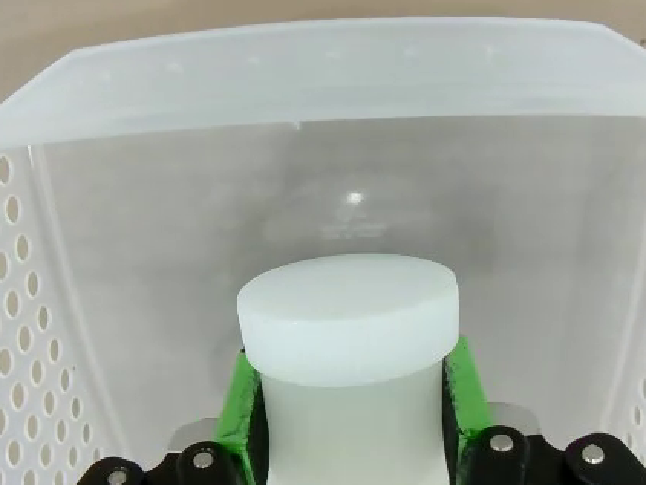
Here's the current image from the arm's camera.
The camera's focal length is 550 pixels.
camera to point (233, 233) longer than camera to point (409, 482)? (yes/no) Yes.
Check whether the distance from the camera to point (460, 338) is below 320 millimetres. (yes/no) Yes.
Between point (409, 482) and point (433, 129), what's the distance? Approximately 89 millimetres.
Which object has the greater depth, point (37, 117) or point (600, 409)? Point (600, 409).
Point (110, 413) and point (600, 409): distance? Approximately 176 millimetres.
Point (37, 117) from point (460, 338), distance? Approximately 113 millimetres.
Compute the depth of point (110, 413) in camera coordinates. Approximately 184 millimetres.
